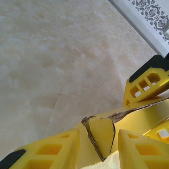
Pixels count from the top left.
Operator: quick check: the paper box seen at (144, 121) left or right of the tool tip
Reply in plain English.
Robot: Relative to my fingers, the paper box seen at (144, 121) is on my right.
Operator: Can you tell how far the paper box seen at (144, 121) is from the camera, in cm? Reply in plain English.
Robot: The paper box seen at (144, 121) has a depth from the camera of 12.3 centimetres.
